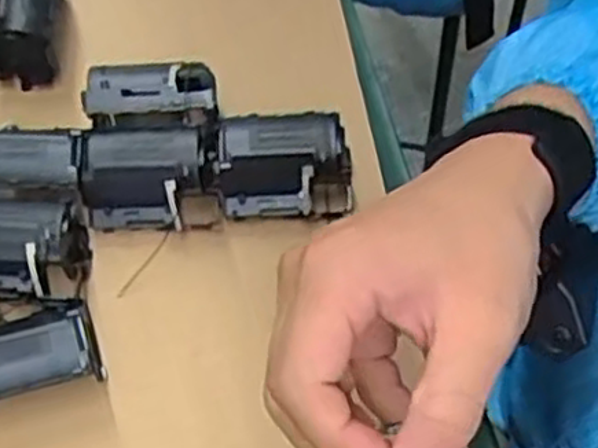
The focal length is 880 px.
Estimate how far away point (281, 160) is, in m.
0.456
